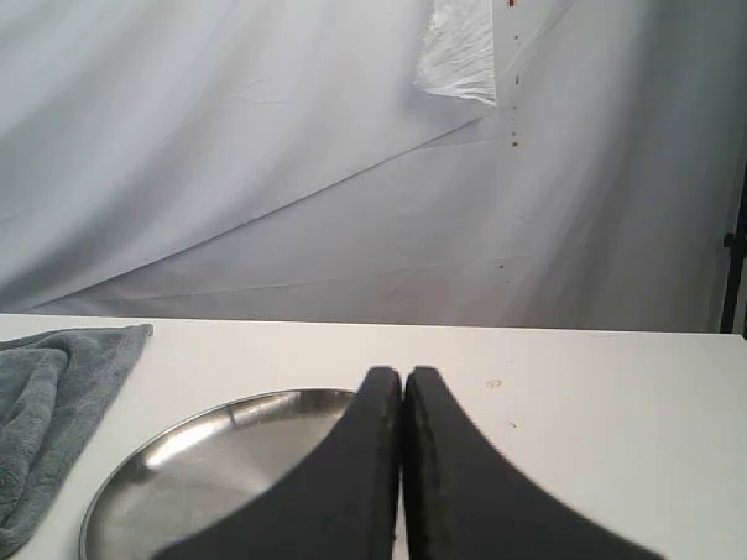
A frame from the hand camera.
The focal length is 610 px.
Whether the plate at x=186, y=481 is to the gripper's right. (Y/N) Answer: N
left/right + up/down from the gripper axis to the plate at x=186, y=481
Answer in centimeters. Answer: You'd move 15.4 cm to the left and 23.2 cm down.
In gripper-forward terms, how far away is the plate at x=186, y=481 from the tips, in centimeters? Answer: Still 27.5 cm.
